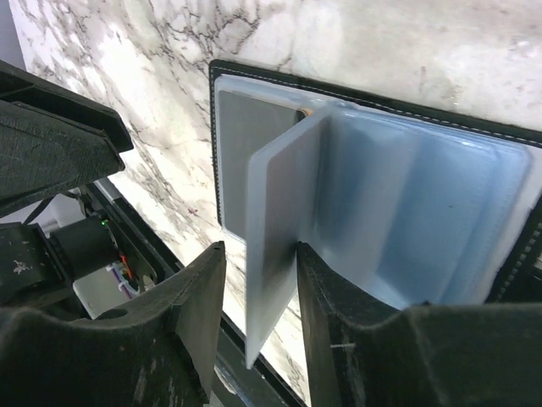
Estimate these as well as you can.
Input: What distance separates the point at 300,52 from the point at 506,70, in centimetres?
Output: Looks like 7.6 centimetres.
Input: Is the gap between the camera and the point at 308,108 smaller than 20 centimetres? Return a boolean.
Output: true
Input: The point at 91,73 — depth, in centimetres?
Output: Roughly 29.3 centimetres from the viewpoint.
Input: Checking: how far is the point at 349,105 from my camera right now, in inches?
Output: Around 5.0 inches.
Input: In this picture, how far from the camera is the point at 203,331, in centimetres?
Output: Its depth is about 10.0 centimetres.
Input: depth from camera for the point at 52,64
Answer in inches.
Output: That's 14.0 inches.
